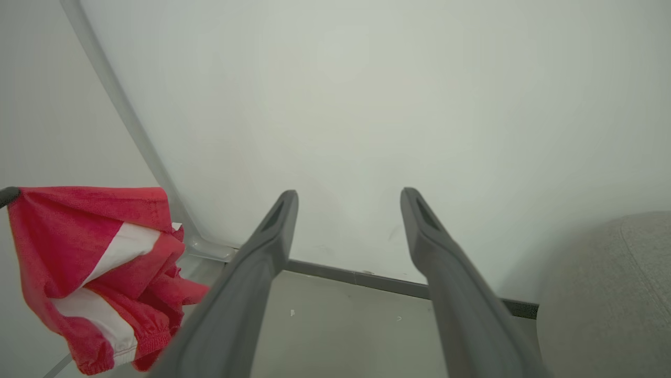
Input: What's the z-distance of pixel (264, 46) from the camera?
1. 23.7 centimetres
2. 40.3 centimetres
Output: 2
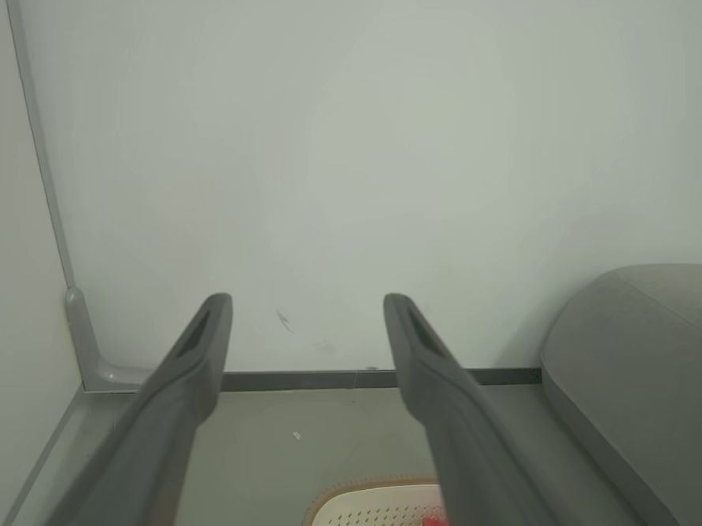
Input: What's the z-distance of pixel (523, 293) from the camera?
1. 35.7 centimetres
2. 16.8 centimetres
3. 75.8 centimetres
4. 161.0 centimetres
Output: 3
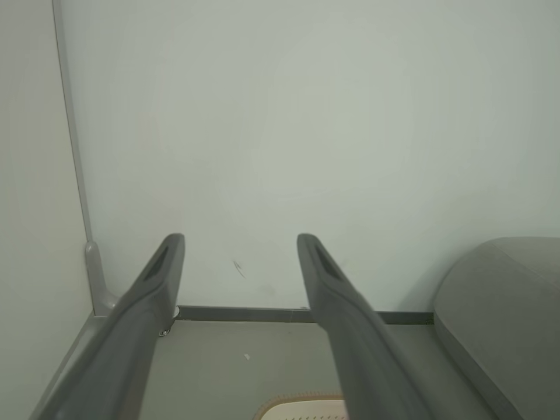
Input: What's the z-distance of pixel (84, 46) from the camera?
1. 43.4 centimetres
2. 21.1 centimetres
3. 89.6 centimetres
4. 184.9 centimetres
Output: 1
